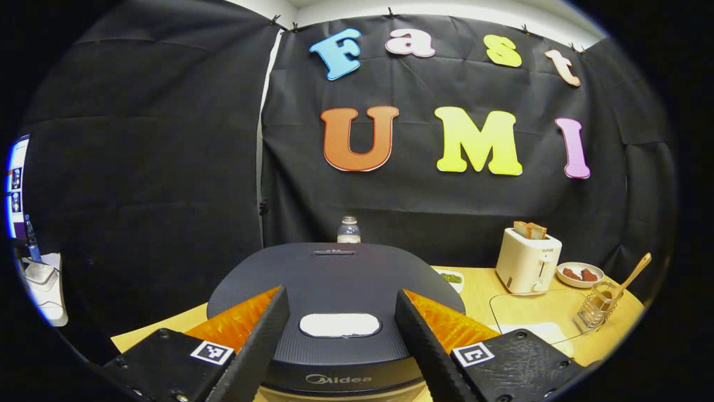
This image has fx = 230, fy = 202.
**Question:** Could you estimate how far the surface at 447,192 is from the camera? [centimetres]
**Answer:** 73.1 centimetres.

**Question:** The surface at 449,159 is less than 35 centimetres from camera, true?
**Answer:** no

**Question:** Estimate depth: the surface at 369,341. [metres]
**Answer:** That's 0.112 metres.

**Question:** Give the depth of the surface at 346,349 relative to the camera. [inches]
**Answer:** 4.1 inches.

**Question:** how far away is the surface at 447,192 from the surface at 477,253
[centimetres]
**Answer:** Approximately 27.5 centimetres.

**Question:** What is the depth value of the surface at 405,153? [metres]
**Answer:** Around 0.764 metres.

